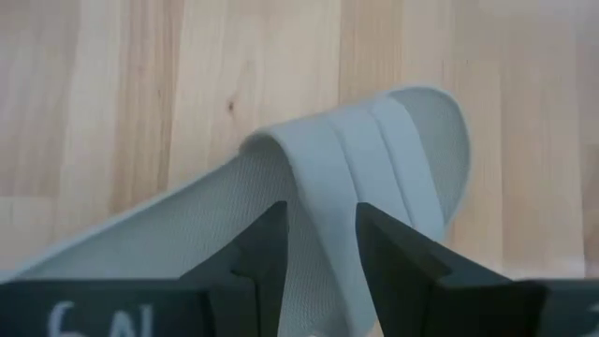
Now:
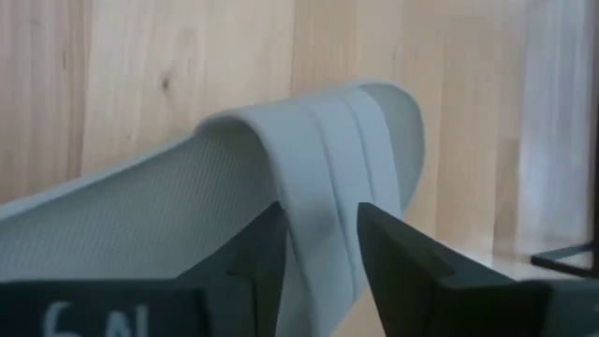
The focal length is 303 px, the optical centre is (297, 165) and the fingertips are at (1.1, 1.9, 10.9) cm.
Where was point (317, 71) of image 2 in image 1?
[364, 83]
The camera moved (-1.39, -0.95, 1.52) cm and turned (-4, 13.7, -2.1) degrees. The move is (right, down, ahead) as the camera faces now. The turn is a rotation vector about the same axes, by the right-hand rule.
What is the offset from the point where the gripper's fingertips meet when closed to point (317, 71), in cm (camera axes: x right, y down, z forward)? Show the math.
Same point in image 1: (364, 83)
Lens distortion: small
With the camera's turn undone = (364, 83) rotated by (4, -13.7, 2.1) degrees = (294, 63)
Parallax in x = 294 − 317 = -23 px
Pixels from centre = 294 − 297 = -3 px
Depth = (focal length × move right − pixels from centre × move ahead) / parallax = (303 × (-1.39) − (-3) × 1.52) / (-23) = (-421.17 − (-4.56)) / (-23) = -416.61 / (-23) = 18.1 cm
Right of the camera = (x − centre x) × depth / focal length = (317 − 297) × 18.1 / 303 = 1.2 cm
Down from the camera = (y − centre y) × depth / focal length = (71 − 165) × 18.1 / 303 = -5.6 cm
Offset = (right, down, depth) − fingertips = (1.2, -5.6, 18.1) − (1.1, 1.9, 10.9) = (0.1, -7.5, 7.2) cm
Between the fingers? no
